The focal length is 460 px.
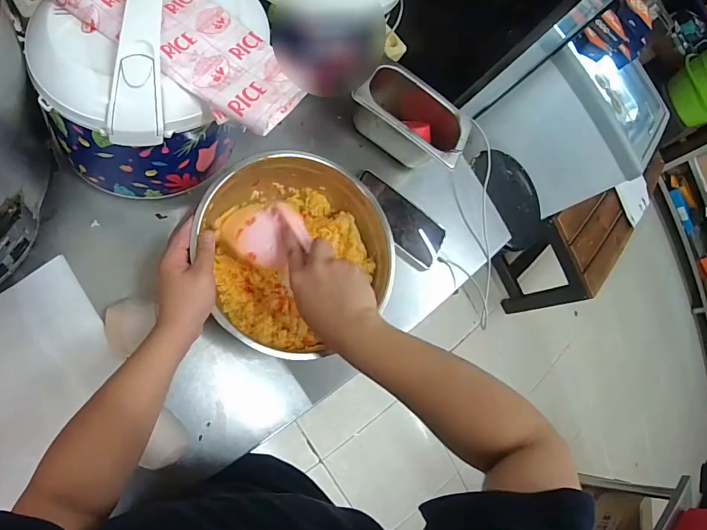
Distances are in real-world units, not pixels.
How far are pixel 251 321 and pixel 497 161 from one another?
98.4 cm

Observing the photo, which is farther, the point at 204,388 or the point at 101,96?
the point at 204,388

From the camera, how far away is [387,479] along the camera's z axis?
140.3 cm

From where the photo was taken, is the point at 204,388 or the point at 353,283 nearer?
the point at 353,283

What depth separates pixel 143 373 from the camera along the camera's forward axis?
36.6 cm

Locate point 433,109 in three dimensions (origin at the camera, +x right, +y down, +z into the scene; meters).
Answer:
(0.134, -0.234, 0.672)

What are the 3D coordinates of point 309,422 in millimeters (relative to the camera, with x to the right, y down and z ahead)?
(-119, 479, 1340)

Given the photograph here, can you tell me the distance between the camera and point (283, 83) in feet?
1.220

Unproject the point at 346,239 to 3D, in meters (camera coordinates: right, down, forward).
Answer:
(-0.009, -0.031, 0.568)

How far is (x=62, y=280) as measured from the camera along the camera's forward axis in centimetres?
46.9

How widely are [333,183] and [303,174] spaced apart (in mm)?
39

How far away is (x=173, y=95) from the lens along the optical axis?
35.8cm

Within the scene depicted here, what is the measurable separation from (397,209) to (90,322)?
1.495 feet

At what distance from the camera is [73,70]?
32.1cm

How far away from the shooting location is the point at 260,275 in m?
0.561

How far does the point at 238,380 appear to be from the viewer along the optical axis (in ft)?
1.778

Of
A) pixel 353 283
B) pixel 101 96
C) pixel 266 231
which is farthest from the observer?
pixel 266 231

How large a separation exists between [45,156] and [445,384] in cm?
48.5

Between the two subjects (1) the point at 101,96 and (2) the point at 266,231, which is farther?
(2) the point at 266,231

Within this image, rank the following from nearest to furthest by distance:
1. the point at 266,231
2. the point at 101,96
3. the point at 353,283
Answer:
the point at 101,96
the point at 353,283
the point at 266,231

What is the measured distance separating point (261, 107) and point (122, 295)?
29.3 centimetres

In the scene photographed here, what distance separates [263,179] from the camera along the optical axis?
0.557 metres

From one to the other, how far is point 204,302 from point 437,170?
473 millimetres
